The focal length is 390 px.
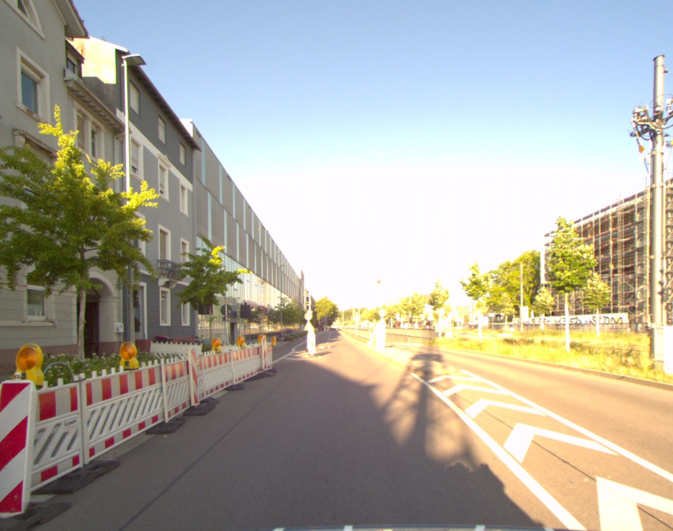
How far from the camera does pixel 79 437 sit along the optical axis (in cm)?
406

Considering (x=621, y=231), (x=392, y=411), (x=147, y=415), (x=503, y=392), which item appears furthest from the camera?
(x=621, y=231)

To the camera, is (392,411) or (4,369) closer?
(392,411)

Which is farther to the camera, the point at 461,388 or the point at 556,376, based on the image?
the point at 556,376

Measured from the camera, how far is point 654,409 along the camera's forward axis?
261 inches

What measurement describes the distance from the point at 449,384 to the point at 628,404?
4.17 meters

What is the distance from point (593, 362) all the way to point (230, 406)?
36.6ft

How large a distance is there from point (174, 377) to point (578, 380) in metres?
10.3

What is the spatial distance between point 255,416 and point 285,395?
2359 mm

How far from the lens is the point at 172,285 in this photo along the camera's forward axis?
82.1ft

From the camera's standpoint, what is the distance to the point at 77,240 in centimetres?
973

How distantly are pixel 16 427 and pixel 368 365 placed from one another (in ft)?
46.8

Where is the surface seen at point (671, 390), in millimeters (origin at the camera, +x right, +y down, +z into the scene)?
(7028, 2599, 7629)

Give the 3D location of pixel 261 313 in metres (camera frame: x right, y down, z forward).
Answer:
(-12.54, 8.13, 65.52)

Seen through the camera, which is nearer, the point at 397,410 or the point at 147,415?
the point at 147,415

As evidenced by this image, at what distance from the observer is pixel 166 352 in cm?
1482

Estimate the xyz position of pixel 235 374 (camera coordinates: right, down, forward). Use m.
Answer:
(-2.73, 2.95, 10.30)

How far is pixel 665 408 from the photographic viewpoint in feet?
21.8

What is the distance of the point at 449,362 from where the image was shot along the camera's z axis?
16516 mm

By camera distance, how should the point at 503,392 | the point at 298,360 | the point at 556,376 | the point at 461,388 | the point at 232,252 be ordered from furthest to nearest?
the point at 232,252 > the point at 298,360 > the point at 556,376 > the point at 461,388 > the point at 503,392

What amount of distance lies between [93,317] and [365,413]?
16446mm

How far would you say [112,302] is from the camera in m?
18.6

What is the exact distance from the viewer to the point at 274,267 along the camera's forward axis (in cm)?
7068
